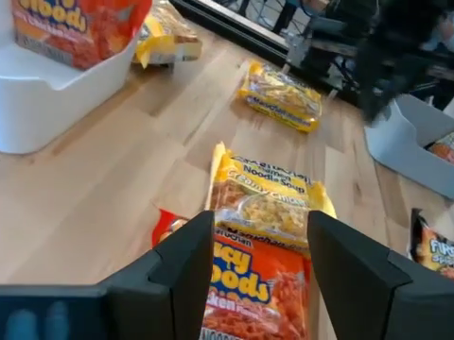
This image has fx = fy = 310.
**In a camera frame with z pointing forward, is the z-offset from the red-orange packet at pixel (257, 298) to the yellow noodle packet at pixel (169, 45) negative or positive?**
positive

**Which wording, farther from or closer to, turns 'the red-orange packet at pixel (257, 298) is ___ the lens than the yellow noodle packet at pixel (169, 45)' into an incorrect statement?**
farther from

**Trimming the picture strip by strip from its bottom, does the red-orange packet at pixel (257, 298) survive longer than the yellow noodle packet at pixel (169, 45)?**
no

**Suppose something hits the yellow noodle packet at pixel (169, 45) on the side next to the red-orange packet at pixel (257, 298). Does the yellow noodle packet at pixel (169, 45) move right or left in the image?**
left

